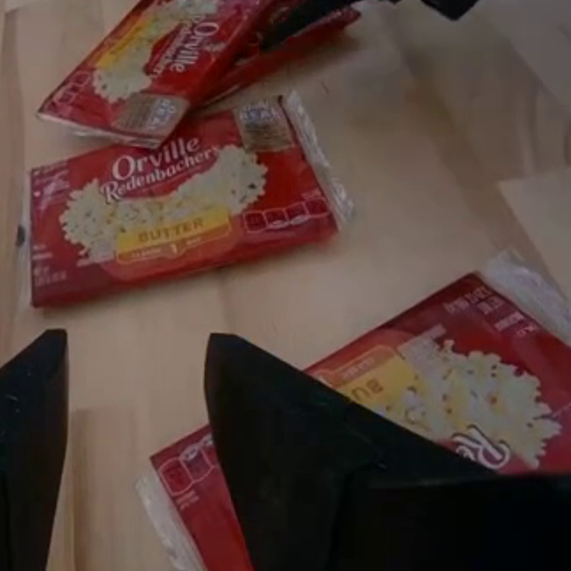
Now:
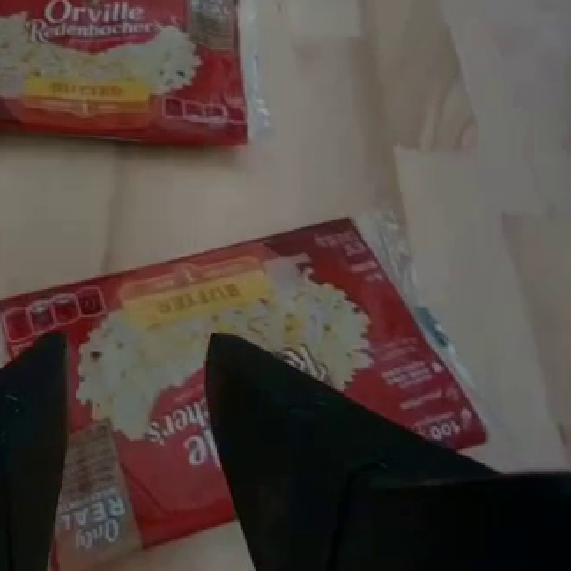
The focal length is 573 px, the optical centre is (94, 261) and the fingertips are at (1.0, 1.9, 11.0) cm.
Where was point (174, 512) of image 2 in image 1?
out of view
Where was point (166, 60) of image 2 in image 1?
[234, 178]
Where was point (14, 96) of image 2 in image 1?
[109, 257]
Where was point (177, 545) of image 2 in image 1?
out of view
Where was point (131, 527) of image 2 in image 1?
out of view
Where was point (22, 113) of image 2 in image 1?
[120, 271]
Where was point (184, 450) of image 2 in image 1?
out of view
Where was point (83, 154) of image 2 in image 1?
[187, 290]
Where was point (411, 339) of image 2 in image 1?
out of view
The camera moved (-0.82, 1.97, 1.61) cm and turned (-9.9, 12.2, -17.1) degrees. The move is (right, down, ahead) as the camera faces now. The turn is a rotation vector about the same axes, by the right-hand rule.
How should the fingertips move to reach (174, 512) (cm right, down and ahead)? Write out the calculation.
Match in image 1: out of view, so can't triangulate
Depth ≈ 18.1 cm
Right of the camera = (x - centre x) · depth / focal length = (174 - 94) · 18.1 / 573 = 2.5 cm
Down from the camera = (y - centre y) · depth / focal length = (512 - 261) · 18.1 / 573 = 7.9 cm
From the fingertips = (right, down, depth) - fingertips = (2.5, 7.9, 18.1) - (1.0, 1.9, 11.0) = (1.5, 6.0, 7.1) cm
If I closed now, would that point be between the fingertips? no
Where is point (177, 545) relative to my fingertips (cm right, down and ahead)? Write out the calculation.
Match in image 1: out of view, so can't triangulate
Depth ≈ 18.3 cm
Right of the camera = (x - centre x) · depth / focal length = (177 - 94) · 18.3 / 573 = 2.7 cm
Down from the camera = (y - centre y) · depth / focal length = (545 - 261) · 18.3 / 573 = 9.1 cm
From the fingertips = (right, down, depth) - fingertips = (2.7, 9.1, 18.3) - (1.0, 1.9, 11.0) = (1.7, 7.2, 7.3) cm
If I closed now, would that point be between the fingertips? no
